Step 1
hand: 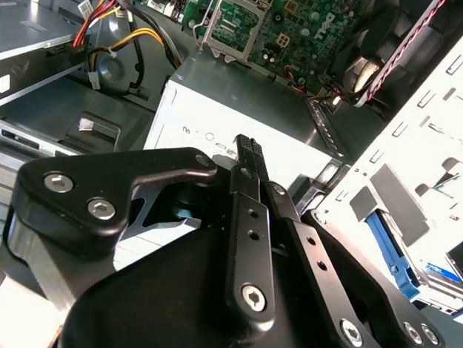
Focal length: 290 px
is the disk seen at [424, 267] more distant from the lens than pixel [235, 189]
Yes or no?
yes
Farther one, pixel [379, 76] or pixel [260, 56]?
I'd go with pixel [260, 56].
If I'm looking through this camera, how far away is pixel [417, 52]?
Depth: 17 cm.
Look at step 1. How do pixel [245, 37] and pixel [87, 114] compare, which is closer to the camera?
Pixel [87, 114] is nearer the lens.
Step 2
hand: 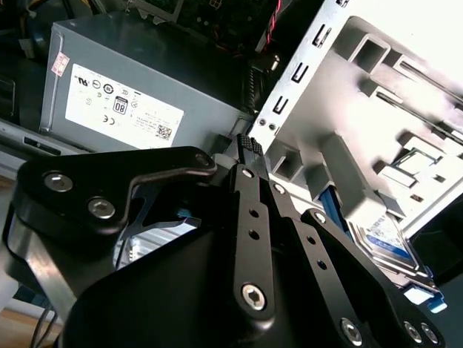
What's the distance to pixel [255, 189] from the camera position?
I'd say 12 cm.
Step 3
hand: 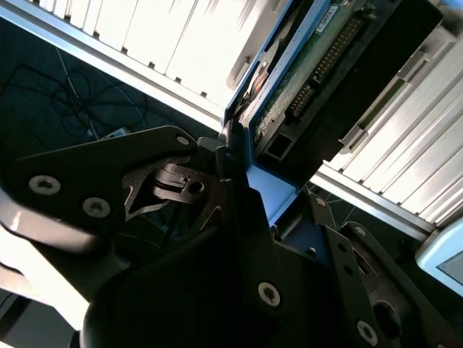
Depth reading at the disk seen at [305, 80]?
Approximately 11 cm.
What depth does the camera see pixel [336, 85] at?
11 cm.
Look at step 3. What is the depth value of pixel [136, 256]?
It's roughly 166 cm from the lens.
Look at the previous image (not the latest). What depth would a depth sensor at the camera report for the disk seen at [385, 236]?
It's 33 cm away.
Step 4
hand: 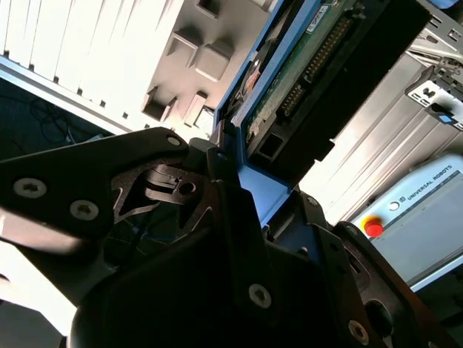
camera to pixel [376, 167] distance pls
Roughly 50 cm.
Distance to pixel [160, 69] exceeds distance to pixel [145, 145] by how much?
34 cm.
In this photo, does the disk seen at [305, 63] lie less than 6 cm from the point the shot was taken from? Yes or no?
no
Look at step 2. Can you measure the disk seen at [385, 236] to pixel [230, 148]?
Roughly 26 cm in a straight line.
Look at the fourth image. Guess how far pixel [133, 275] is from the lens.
I'd estimate 6 cm.
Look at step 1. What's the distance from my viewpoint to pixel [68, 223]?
Close to 6 cm.
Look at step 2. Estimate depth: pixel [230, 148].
Its depth is about 16 cm.
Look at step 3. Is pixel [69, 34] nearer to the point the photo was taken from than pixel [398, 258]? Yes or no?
yes
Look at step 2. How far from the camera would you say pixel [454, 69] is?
Its depth is about 33 cm.
